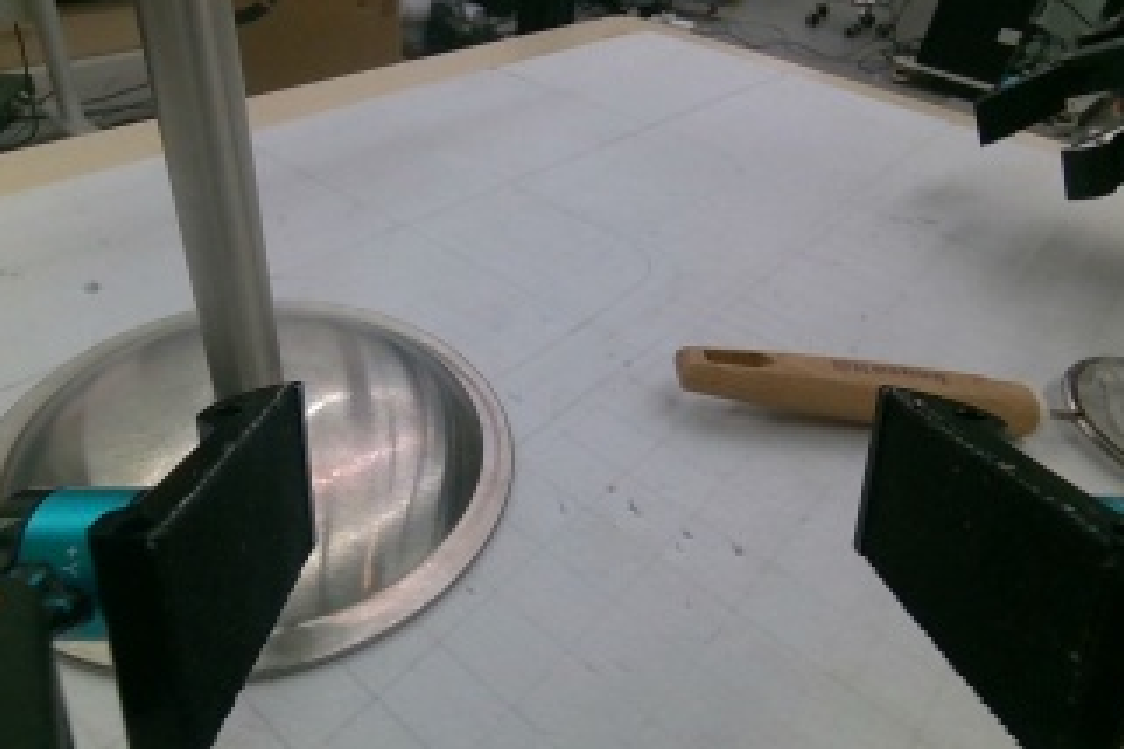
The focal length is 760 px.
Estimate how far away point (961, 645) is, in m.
0.083
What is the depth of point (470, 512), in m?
0.205
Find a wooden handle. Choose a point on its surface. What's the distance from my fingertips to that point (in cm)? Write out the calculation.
Where the fingertips would meet: pixel (581, 434), depth ≈ 11.2 cm
Wooden handle: pixel (803, 383), depth ≈ 24.0 cm
Ahead = object depth − fingertip depth = 24.0 − 11.2 = 12.8 cm
Right of the fingertips ≈ 8.3 cm
Down from the fingertips ≈ -0.8 cm
Total distance = √(ahead² + right² + down²) = √(12.8² + 8.3² + (-0.8)²) = 15.3 cm
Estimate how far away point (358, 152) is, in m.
0.392
